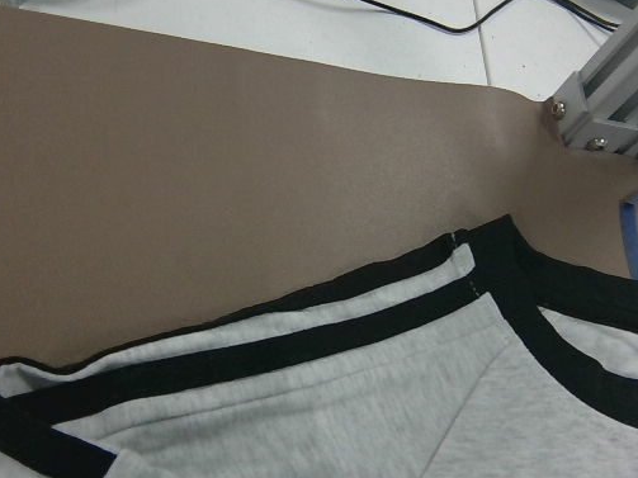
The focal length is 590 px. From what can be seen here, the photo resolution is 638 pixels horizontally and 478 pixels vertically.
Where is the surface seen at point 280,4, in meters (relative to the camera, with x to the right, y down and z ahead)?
(-0.029, -0.181, 0.457)

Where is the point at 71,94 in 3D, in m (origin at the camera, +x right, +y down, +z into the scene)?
(-0.101, -0.059, 0.248)

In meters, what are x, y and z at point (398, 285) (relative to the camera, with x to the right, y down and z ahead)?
(0.033, 0.019, 0.240)

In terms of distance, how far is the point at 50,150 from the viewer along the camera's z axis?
235 millimetres

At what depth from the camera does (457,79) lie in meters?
0.465

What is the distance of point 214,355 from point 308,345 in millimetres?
34

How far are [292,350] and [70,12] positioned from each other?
1.025ft

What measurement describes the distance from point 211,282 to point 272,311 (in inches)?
1.01

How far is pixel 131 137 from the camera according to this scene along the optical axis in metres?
0.245

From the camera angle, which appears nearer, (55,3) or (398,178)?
(398,178)

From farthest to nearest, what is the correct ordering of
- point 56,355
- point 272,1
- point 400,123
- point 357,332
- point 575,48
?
point 575,48
point 272,1
point 400,123
point 357,332
point 56,355

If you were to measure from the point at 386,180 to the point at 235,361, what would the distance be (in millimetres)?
108

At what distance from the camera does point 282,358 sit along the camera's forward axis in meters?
0.215

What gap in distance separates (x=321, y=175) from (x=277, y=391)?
0.097 m

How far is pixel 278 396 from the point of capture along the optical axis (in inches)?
8.25

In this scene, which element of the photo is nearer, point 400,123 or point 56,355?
point 56,355

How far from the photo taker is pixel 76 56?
0.845ft

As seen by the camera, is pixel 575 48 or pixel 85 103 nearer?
pixel 85 103

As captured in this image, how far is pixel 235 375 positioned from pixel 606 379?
15.6 cm

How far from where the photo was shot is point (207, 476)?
0.194 metres

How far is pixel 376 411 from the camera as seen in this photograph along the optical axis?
0.708ft

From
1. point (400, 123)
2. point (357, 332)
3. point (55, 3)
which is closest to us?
point (357, 332)

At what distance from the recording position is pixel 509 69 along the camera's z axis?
1.594 ft
